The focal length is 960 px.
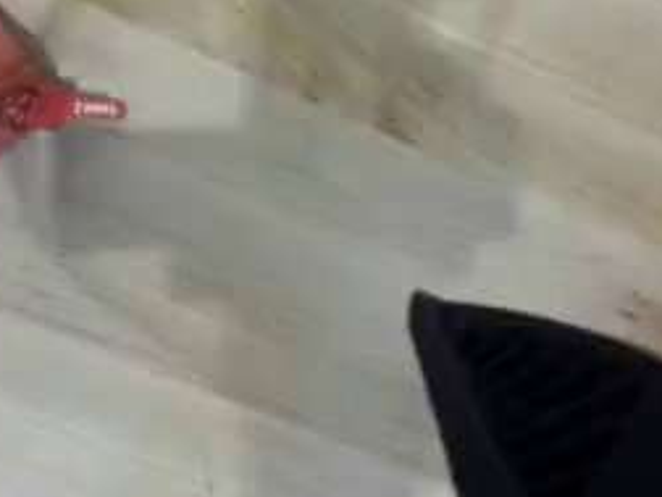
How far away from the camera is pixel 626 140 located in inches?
17.12

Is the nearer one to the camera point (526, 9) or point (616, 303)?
point (526, 9)

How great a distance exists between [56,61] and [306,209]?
122mm

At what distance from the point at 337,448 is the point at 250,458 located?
0.04 meters

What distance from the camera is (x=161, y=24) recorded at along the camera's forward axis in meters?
0.39

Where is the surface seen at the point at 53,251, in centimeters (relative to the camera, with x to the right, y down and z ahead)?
(-11.9, 0.1, 40.2)

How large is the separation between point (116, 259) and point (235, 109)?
3.23 inches

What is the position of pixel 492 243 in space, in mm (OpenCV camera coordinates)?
(69, -2, 436)

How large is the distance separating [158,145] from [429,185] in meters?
0.12

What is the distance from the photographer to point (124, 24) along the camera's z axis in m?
0.38

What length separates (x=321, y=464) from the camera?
45.0 cm

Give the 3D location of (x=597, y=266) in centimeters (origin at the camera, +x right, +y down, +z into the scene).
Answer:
(11.5, 0.8, 44.8)

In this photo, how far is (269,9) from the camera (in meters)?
0.39

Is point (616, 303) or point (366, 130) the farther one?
point (616, 303)

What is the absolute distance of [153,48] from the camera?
388mm

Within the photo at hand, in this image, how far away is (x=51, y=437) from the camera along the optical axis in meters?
0.42

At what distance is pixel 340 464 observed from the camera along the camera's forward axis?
45.2 centimetres

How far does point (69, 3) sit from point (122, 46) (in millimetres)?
27

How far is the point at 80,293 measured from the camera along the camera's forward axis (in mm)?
409

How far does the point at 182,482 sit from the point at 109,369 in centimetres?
6.5
